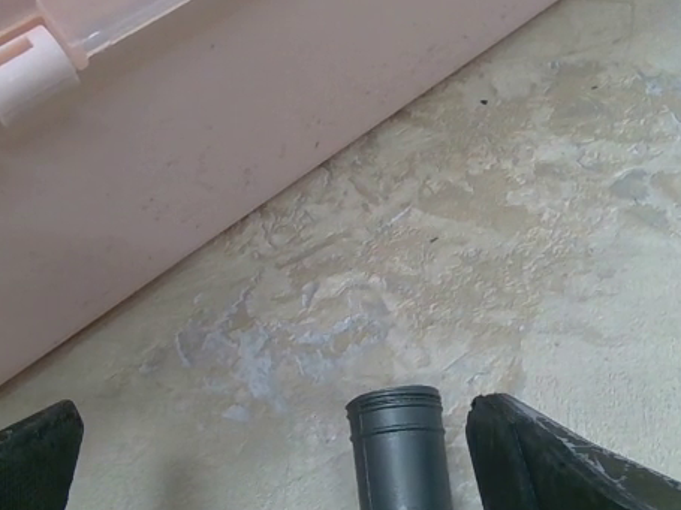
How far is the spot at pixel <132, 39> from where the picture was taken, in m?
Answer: 0.125 meters
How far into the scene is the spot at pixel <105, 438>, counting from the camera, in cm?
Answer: 18.9 centimeters
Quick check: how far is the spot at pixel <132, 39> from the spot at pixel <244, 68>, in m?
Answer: 0.038 meters
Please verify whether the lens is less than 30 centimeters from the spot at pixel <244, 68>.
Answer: Yes
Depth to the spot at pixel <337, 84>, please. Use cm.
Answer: 19.7 centimeters
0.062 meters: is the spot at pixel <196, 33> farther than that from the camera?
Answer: Yes
